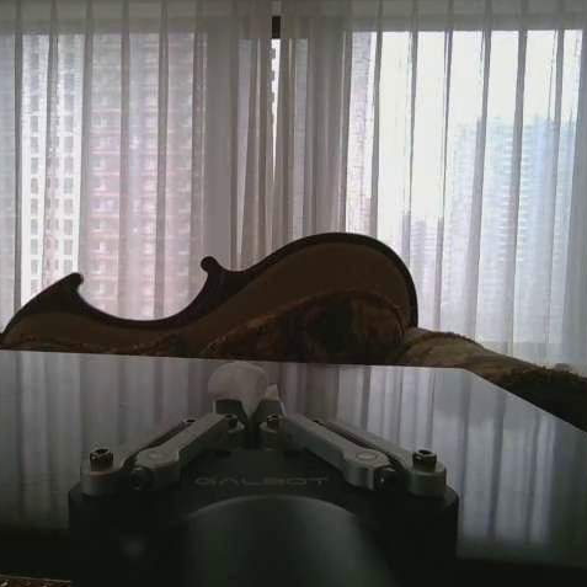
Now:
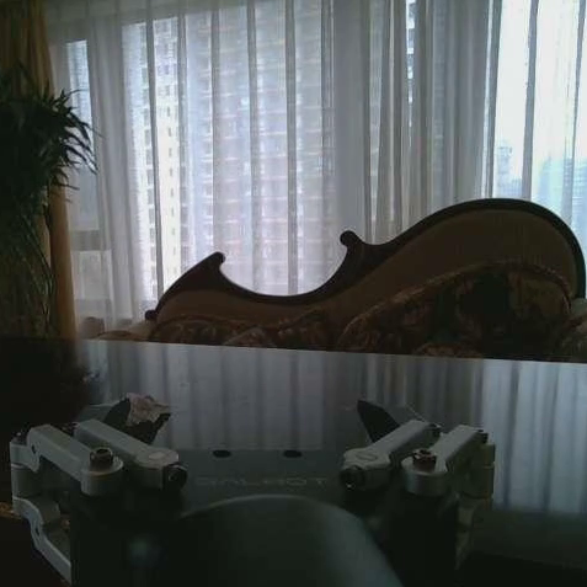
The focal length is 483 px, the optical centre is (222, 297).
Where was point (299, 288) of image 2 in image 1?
[164, 312]
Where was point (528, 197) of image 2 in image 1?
[374, 237]
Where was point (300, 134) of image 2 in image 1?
[170, 161]
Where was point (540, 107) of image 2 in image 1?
[384, 158]
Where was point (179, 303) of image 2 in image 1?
[28, 325]
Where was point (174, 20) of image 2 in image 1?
[45, 36]
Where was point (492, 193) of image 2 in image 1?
[345, 230]
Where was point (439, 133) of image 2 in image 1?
[299, 173]
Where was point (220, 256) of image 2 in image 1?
[78, 278]
